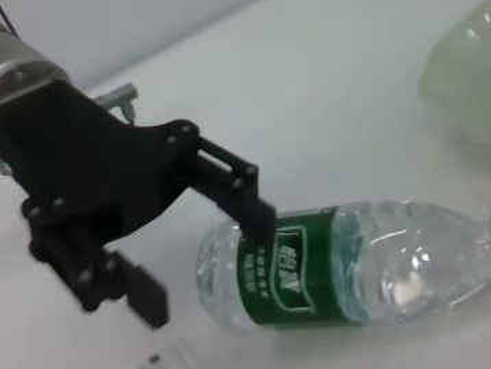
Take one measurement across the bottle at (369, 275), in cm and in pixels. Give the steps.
Physical size ≈ 5.9 cm
Opposite edges: (367, 204), (371, 323)
Size in pixels = √((371 - 367)² + (323 - 204)²) = 119 px
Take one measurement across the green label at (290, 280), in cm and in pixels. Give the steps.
Physical size ≈ 5.5 cm
Opposite edges: (283, 215), (295, 323)
Size in pixels = √((295 - 283)² + (323 - 215)²) = 109 px
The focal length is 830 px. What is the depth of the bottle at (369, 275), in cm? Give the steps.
Distance from the camera = focal length × physical size / size in pixels = 830 × 5.9 / 119 = 41.2 cm
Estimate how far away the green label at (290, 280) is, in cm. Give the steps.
Distance from the camera = focal length × physical size / size in pixels = 830 × 5.5 / 109 = 41.9 cm
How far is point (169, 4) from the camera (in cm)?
89.8
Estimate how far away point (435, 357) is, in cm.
40.5
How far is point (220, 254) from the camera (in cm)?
44.8
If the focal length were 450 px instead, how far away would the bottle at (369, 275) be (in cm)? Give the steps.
Distance from the camera = focal length × physical size / size in pixels = 450 × 5.9 / 119 = 22.3 cm
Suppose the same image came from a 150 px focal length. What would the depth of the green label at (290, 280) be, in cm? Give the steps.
Distance from the camera = focal length × physical size / size in pixels = 150 × 5.5 / 109 = 7.6 cm
